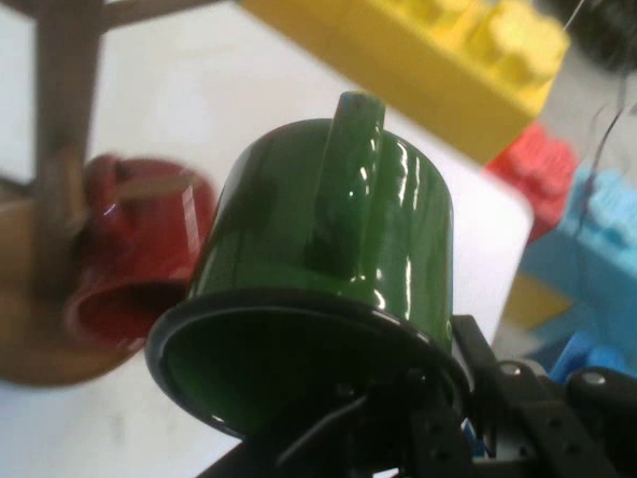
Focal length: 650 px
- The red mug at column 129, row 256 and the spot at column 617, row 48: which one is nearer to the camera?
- The red mug at column 129, row 256
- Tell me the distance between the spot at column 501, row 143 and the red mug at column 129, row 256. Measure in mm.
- 737 mm
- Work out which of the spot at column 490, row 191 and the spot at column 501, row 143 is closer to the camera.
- The spot at column 490, row 191
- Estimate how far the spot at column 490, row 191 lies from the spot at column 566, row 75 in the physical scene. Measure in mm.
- 1349 mm
